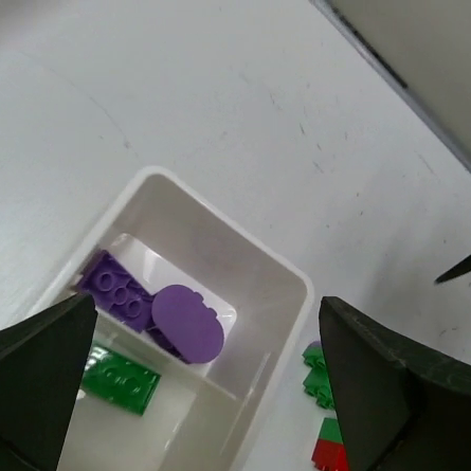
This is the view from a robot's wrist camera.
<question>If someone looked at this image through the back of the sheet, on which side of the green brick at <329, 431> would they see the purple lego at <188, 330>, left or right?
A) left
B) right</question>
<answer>B)</answer>
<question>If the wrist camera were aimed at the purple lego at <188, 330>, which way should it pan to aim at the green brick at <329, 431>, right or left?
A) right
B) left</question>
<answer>A)</answer>
